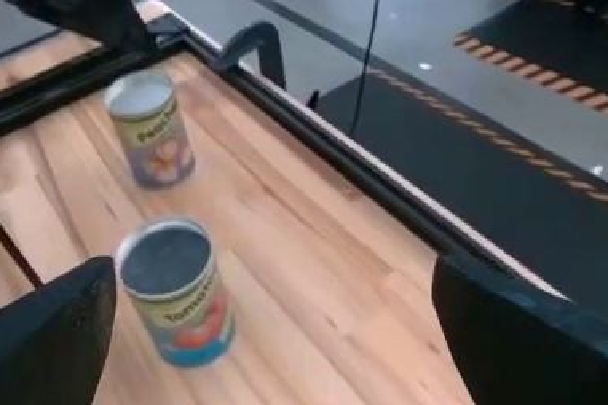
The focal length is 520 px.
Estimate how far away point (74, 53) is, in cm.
75.4
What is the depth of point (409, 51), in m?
2.082
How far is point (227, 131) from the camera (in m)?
0.580
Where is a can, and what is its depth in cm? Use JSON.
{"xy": [168, 271], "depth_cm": 34.1}
